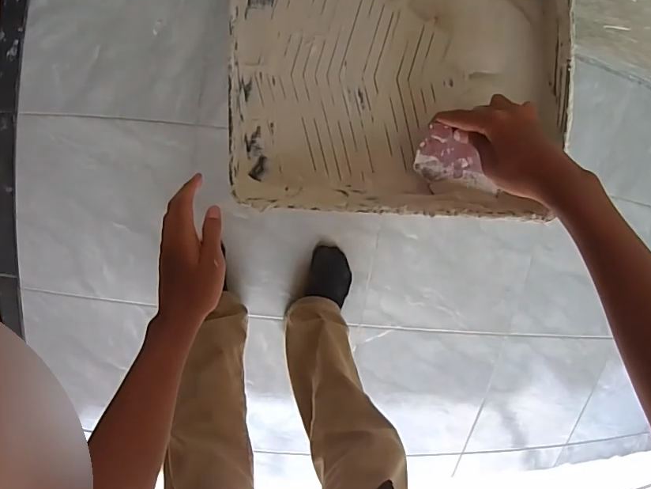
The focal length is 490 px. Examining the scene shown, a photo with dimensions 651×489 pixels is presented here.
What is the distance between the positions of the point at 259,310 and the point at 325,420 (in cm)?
34.0

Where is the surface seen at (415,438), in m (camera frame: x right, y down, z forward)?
(0.246, 0.518, 1.220)

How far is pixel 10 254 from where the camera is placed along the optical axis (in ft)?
3.136

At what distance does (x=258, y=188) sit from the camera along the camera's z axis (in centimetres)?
51.1

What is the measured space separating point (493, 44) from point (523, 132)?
16.7 cm

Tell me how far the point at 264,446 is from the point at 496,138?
3.344 feet

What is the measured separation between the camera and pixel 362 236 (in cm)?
102.9

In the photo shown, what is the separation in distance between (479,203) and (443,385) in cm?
80.5

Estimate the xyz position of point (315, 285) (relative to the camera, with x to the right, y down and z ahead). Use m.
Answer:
(-0.021, 0.087, 1.036)

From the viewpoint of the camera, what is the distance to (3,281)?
1.012 m

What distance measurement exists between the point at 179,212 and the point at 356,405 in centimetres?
47.9

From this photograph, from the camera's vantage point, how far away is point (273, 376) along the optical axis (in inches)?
44.32

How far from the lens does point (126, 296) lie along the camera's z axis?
993mm

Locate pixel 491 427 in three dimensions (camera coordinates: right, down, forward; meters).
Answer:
(0.481, 0.522, 1.265)

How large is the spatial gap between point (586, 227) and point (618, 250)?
0.033 m

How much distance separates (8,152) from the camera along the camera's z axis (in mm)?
909

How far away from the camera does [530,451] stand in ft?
4.330

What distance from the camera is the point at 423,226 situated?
104.6 cm
